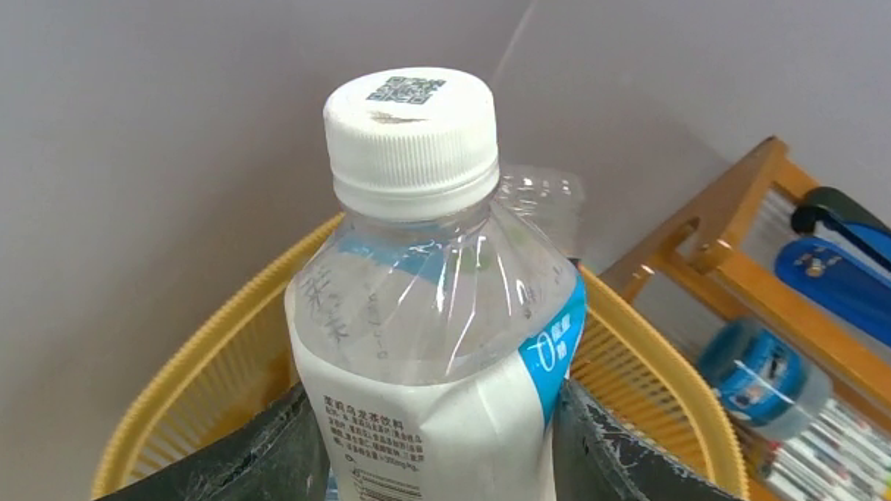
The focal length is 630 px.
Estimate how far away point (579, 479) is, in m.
0.111
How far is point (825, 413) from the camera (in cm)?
49.0
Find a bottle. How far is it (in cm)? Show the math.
Location: (433, 300)
Opposite edges: (292, 351), (573, 351)
Apparent size = 573 - 292 = 281 px
True size: about 5.6 cm
Depth = focal length * true size / apparent size = 630 * 5.6 / 281 = 12.6 cm
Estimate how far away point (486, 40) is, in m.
0.465
